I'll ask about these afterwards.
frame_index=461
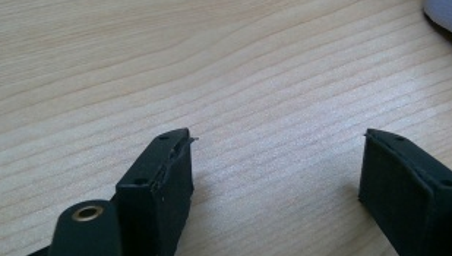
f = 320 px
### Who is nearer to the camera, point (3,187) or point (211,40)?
point (3,187)

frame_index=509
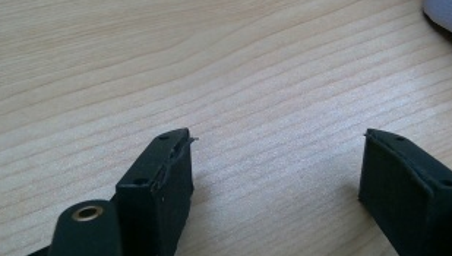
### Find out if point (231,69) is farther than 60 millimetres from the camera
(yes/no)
Yes.

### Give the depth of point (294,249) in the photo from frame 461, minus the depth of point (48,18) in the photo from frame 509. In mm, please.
-63

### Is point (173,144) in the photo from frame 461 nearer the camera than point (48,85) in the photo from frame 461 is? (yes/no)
Yes.

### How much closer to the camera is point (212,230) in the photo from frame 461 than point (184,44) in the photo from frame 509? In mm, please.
44

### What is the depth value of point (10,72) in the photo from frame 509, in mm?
143

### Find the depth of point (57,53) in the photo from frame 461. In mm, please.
148

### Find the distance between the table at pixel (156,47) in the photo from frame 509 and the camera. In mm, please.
147

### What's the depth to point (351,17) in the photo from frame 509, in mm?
151

